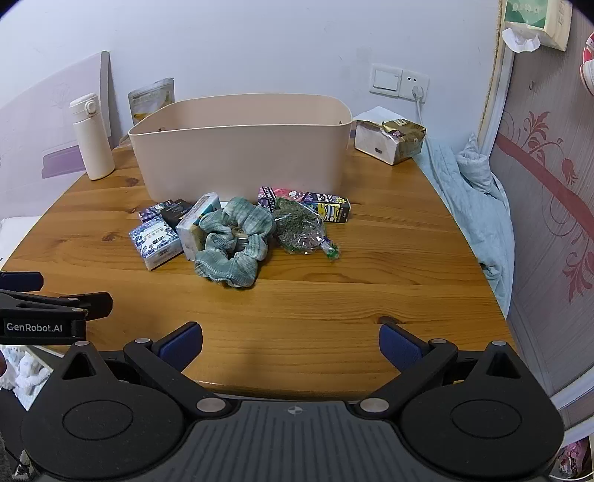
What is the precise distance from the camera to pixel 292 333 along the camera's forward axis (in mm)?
234

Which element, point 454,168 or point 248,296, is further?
point 454,168

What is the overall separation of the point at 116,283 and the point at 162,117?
0.297 m

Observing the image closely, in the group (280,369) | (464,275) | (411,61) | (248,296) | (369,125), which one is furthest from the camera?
(411,61)

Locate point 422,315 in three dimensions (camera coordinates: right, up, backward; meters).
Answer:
(0.125, -0.054, -0.248)

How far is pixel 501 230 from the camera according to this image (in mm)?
490

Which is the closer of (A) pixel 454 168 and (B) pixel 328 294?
(B) pixel 328 294

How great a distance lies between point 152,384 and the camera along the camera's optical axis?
0.066 meters

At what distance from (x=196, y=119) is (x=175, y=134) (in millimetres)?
208

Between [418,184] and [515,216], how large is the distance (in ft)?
1.434

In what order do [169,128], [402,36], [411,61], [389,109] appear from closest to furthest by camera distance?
[169,128] → [402,36] → [411,61] → [389,109]

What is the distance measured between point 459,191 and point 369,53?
1.472ft

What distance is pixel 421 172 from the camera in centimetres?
47.7

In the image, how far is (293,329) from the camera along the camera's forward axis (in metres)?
0.237

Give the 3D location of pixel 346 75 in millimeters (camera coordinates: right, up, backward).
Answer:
(142, 514, -632)

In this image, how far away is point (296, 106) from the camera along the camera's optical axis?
0.434 metres

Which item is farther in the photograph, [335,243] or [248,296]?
[335,243]

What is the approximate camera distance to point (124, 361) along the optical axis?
0.077 m

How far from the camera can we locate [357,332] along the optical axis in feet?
0.774

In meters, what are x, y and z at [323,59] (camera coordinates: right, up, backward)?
(0.078, 0.548, -0.603)

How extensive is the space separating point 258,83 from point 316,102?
351 millimetres

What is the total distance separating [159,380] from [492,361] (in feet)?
0.336

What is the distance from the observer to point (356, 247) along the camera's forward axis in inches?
12.43
